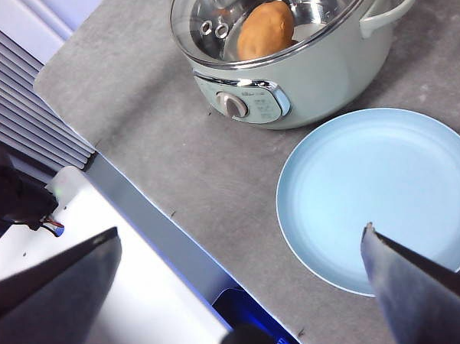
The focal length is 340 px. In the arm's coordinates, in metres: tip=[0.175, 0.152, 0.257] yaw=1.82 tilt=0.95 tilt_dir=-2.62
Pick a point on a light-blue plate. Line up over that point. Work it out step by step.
Light-blue plate: at (392, 168)
Where the gripper would land: (328, 320)
Gap right in the image ≈ 0.087 m
Gap up in the image ≈ 0.146 m
Image right, in the arm's axes = (cos(yaw), sin(yaw)) = (cos(1.82), sin(1.82)) = (-0.247, 0.969)
Image up, in the arm's axes = (-sin(yaw), cos(yaw)) = (-0.969, -0.247)
Move = gap right * image right + gap up * image up = 0.087 * (-0.247, 0.969) + 0.146 * (-0.969, -0.247) = (-0.163, 0.048) m
Goal = tip + move = (0.175, 0.152) + (-0.163, 0.048) = (0.012, 0.200) m
Length of the move = sqrt((-0.163)^2 + 0.048^2) = 0.170 m
Lined up before the move (within 0.02 m)? 0.170 >= 0.02, so no
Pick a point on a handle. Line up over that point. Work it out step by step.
Handle: at (370, 23)
Where the gripper would land: (328, 320)
Gap right in the image ≈ 0.083 m
Gap up in the image ≈ 0.238 m
Image right, in the arm's axes = (cos(yaw), sin(yaw)) = (cos(1.82), sin(1.82)) = (-0.247, 0.969)
Image up, in the arm's axes = (-sin(yaw), cos(yaw)) = (-0.969, -0.247)
Move = gap right * image right + gap up * image up = 0.083 * (-0.247, 0.969) + 0.238 * (-0.969, -0.247) = (-0.251, 0.022) m
Goal = tip + move = (0.175, 0.152) + (-0.251, 0.022) = (-0.076, 0.174) m
Length of the move = sqrt((-0.251)^2 + 0.022^2) = 0.252 m
Lined up before the move (within 0.02 m)? 0.252 >= 0.02, so no
